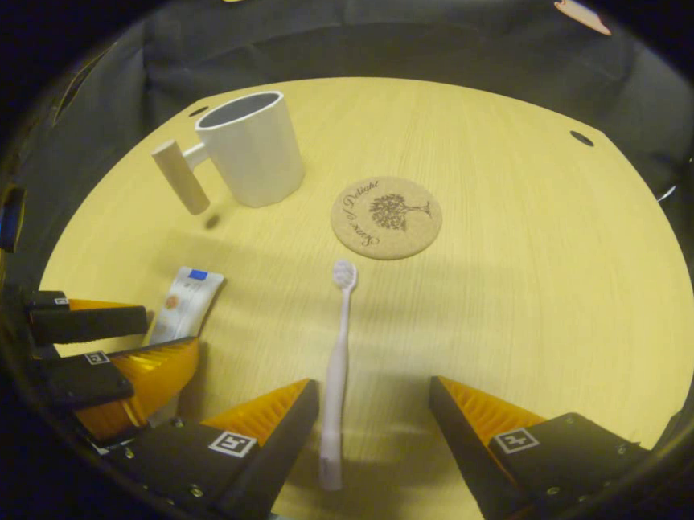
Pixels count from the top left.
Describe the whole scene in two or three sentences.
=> A pale wooden tabletop holds a white mug with a wooden handle, a round cork coaster with a printed tree, a toothbrush and a white tube. Black and orange gripper fingers reach in from the bottom and left of the view. Dark fabric surrounds the table.
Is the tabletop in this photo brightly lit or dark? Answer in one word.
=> Bright
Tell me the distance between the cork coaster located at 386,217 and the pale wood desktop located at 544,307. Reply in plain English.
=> They're about 0.152 meters apart.
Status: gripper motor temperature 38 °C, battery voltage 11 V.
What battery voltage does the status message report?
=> The battery voltage is reported as 11 V.
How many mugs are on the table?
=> There is one mug on the table.
